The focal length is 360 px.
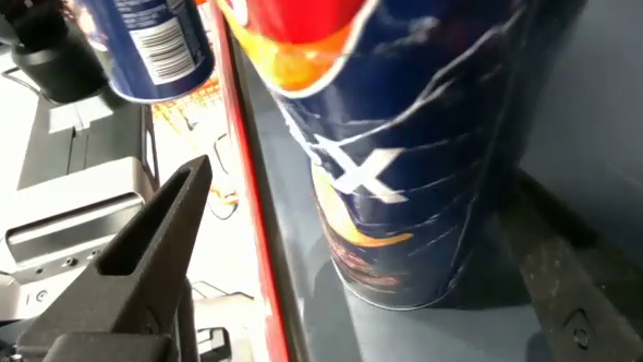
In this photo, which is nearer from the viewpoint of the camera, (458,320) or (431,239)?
(431,239)

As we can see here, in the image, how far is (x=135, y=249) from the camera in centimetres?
8.6

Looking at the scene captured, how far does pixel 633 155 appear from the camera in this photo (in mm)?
196

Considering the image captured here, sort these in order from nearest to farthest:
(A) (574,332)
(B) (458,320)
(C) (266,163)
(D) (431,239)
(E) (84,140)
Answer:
(A) (574,332) < (D) (431,239) < (B) (458,320) < (C) (266,163) < (E) (84,140)

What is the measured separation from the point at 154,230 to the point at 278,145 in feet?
0.51

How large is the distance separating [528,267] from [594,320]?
2.5 centimetres

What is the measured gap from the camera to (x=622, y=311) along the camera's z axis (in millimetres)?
67

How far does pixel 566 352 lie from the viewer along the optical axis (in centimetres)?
8.1

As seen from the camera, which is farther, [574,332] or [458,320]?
[458,320]

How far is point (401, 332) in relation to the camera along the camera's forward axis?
17.0 cm

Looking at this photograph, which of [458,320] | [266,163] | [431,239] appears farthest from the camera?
[266,163]

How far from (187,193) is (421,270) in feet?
0.26

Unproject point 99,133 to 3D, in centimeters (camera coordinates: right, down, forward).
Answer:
(-25.8, -5.5, 42.0)

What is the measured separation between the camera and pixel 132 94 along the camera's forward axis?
21.6 centimetres

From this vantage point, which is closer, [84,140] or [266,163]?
[266,163]

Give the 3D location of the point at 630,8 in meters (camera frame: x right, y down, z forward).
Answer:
(0.220, -0.123, 0.253)

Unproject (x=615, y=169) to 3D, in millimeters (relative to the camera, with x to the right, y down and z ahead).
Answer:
(160, -6, 194)

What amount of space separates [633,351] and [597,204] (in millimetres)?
152

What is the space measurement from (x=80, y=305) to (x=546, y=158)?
0.734 feet

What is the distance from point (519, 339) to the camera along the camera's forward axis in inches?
6.32

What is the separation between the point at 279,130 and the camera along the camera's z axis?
249 millimetres

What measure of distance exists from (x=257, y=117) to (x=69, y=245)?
0.27 m

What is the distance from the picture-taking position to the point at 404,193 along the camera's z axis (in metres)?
0.08
